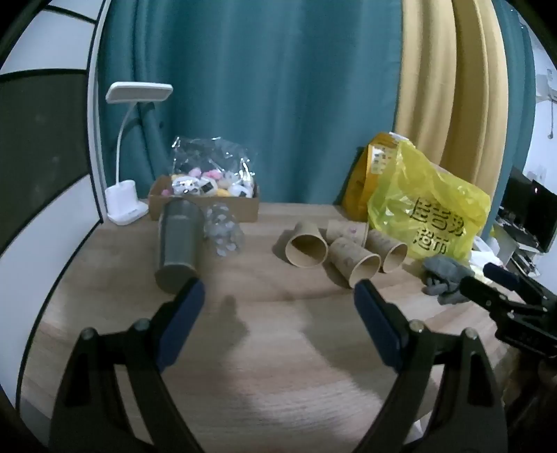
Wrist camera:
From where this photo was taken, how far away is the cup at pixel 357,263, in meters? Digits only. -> 0.324
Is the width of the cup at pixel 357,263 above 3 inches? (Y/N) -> N
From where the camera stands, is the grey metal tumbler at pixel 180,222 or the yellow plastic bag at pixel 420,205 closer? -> grey metal tumbler
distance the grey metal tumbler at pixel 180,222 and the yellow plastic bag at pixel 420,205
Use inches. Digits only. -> 20.7
